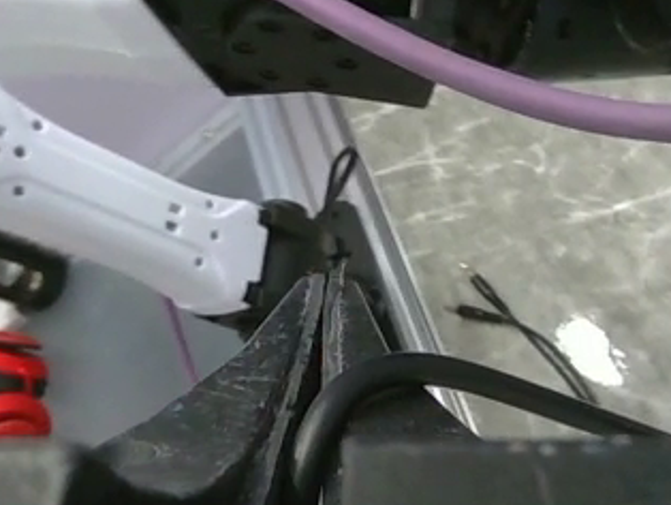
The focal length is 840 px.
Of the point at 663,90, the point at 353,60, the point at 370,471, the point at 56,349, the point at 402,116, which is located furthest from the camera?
the point at 56,349

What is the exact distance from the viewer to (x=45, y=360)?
86.6cm

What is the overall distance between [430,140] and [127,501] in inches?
24.54

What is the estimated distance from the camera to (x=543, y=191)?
0.57 m

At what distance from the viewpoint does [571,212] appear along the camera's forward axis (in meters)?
0.55

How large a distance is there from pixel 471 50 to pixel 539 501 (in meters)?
0.20

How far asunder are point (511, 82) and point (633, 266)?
0.38m

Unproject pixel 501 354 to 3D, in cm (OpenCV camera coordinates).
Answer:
(10.8, 6.6, 55.3)

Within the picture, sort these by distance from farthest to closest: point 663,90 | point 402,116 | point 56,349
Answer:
point 56,349, point 402,116, point 663,90

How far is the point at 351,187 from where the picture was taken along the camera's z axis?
0.69m

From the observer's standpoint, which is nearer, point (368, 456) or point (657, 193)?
point (368, 456)

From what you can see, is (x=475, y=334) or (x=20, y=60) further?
(x=475, y=334)

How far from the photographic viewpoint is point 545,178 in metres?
0.57

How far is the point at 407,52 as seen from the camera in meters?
0.18

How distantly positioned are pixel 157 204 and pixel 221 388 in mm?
368

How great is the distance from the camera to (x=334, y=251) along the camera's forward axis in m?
0.65

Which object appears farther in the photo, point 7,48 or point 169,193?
point 169,193

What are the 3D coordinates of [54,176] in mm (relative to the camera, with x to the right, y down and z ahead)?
(-136, -37, 407)

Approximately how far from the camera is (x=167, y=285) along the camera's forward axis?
0.47m

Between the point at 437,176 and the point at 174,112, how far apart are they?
12.02 inches

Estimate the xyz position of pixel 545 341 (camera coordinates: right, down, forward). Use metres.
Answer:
(0.133, 0.055, 0.533)

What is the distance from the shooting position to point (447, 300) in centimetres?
59.2

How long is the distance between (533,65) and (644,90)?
370mm
